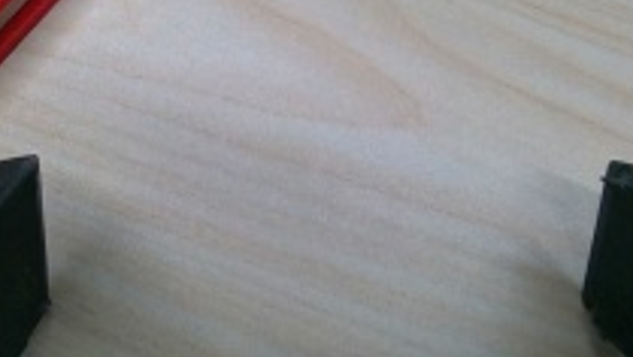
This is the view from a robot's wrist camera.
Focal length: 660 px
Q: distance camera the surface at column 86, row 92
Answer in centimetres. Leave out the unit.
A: 11.4
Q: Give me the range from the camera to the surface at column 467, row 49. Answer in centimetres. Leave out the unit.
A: 12.5
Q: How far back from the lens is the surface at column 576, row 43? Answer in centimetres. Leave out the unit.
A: 12.8
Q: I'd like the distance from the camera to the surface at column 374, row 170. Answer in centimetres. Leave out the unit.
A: 11.2
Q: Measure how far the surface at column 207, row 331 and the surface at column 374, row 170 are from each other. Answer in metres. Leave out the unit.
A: 0.038
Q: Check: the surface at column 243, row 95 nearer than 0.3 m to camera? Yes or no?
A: Yes
